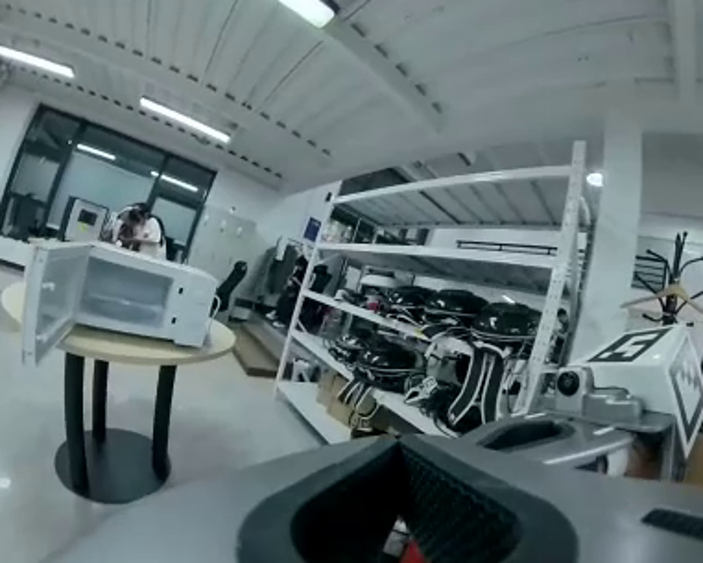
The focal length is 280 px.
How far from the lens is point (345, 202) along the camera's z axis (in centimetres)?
254.4

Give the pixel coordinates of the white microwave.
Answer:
(119, 292)

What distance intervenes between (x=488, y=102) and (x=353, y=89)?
4.368 feet

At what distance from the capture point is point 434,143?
2.866m

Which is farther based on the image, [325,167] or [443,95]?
[325,167]

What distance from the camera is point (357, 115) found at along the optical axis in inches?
118.15

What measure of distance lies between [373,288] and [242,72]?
9.363 ft

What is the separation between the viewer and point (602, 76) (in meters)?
1.255

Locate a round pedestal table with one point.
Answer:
(146,347)

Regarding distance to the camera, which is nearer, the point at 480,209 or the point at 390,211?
the point at 480,209

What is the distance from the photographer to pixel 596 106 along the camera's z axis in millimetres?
1498

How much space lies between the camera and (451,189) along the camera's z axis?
1707 mm

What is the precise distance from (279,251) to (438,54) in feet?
14.750

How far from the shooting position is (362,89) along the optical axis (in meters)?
2.539

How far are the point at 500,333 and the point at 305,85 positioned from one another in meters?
3.081

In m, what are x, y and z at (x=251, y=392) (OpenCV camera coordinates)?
(-1.025, 1.096, 2.654)

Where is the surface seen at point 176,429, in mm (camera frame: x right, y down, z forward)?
(-1259, 998, 1679)

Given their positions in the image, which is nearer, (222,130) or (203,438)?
(203,438)

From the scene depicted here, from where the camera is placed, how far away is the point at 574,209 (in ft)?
3.113
